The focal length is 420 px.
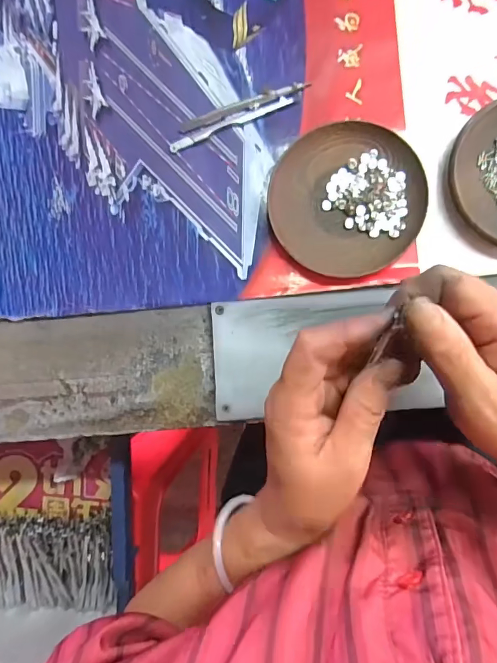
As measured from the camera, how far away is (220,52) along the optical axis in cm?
33.9

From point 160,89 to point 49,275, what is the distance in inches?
7.07

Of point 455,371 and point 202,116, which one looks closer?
point 455,371

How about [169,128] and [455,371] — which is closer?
[455,371]

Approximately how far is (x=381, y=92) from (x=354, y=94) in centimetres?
2.1

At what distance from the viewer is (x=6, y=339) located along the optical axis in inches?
13.98

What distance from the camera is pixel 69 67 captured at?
1.150 feet

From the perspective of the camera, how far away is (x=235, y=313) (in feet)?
1.093

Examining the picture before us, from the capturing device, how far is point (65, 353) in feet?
1.152

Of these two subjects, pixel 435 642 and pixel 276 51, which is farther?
pixel 276 51

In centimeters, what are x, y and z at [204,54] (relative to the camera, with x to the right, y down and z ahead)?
(-3.6, -22.5, 34.0)

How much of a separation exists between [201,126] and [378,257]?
17.7 cm

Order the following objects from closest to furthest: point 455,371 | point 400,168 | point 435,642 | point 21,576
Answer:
1. point 435,642
2. point 455,371
3. point 400,168
4. point 21,576

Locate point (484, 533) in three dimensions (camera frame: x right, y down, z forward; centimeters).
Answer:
(12.1, 10.3, 21.5)

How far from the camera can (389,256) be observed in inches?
12.57

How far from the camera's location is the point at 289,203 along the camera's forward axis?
32.9 centimetres

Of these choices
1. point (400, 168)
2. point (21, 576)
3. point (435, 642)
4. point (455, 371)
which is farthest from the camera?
point (21, 576)

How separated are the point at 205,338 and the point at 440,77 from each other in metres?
0.277

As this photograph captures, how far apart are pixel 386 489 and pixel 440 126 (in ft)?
0.912

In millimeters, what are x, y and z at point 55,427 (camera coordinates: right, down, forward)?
(-164, 81, 355)

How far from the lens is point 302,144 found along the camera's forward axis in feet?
1.071

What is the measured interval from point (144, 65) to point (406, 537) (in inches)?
15.35

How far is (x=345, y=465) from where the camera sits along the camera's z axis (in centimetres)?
21.0
